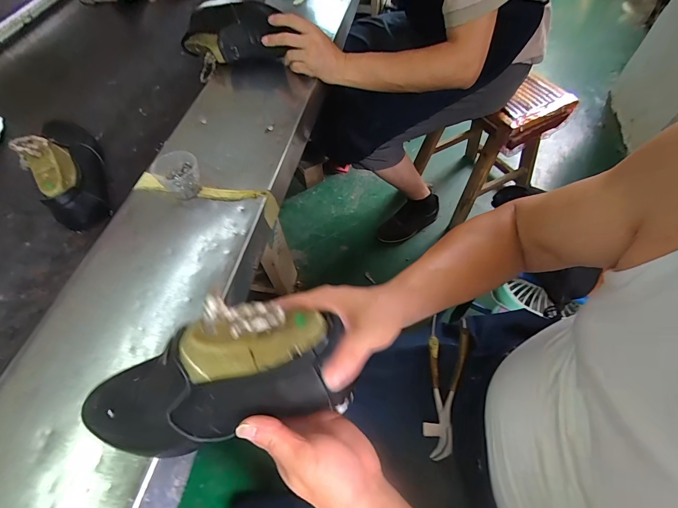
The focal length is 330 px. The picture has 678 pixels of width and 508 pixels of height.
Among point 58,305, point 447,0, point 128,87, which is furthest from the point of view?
point 128,87

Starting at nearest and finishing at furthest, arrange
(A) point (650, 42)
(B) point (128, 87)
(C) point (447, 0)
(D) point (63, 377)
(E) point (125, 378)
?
(E) point (125, 378)
(D) point (63, 377)
(C) point (447, 0)
(B) point (128, 87)
(A) point (650, 42)

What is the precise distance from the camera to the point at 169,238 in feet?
1.589

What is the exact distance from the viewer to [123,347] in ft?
1.330

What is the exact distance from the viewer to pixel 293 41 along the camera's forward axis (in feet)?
2.066

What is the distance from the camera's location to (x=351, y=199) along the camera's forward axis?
55.52 inches

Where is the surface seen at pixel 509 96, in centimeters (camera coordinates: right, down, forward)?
(48.8, -45.3, 95.4)

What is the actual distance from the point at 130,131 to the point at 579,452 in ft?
2.794

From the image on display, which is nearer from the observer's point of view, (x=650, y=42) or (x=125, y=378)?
(x=125, y=378)

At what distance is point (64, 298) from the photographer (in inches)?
17.19

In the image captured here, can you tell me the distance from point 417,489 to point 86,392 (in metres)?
0.431

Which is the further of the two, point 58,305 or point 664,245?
point 58,305

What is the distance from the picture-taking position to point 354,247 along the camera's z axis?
1.251 meters

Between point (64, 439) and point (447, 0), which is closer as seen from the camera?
point (64, 439)

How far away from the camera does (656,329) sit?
0.227 meters

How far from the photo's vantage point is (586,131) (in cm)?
163.1

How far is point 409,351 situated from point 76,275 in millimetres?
498

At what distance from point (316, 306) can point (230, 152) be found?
1.282 ft

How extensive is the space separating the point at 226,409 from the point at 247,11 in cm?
71.6

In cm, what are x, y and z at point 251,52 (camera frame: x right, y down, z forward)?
(-17.9, -41.1, 67.9)

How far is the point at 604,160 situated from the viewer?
5.095 ft

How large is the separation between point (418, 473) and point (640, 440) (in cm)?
30.5

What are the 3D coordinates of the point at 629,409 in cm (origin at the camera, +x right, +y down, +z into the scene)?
(20.8, 11.2, 23.9)
